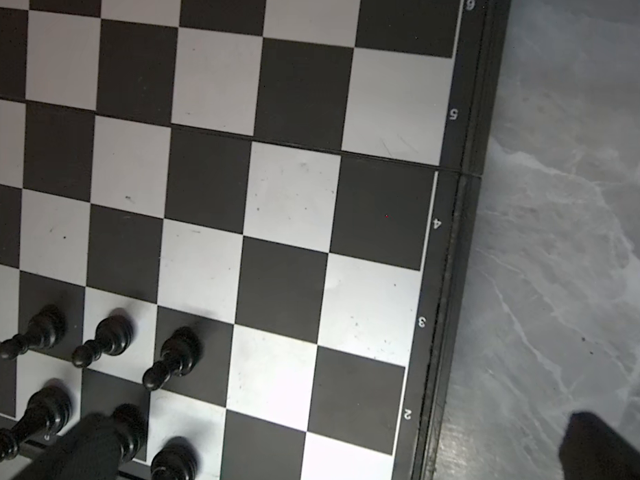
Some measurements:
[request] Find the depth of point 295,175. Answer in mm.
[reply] About 177 mm.
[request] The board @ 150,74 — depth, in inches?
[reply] About 7 in.
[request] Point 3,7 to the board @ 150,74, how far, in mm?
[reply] About 76 mm.
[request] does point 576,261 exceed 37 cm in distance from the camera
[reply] No.
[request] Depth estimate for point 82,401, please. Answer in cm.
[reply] About 23 cm.
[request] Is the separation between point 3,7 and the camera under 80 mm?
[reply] No.
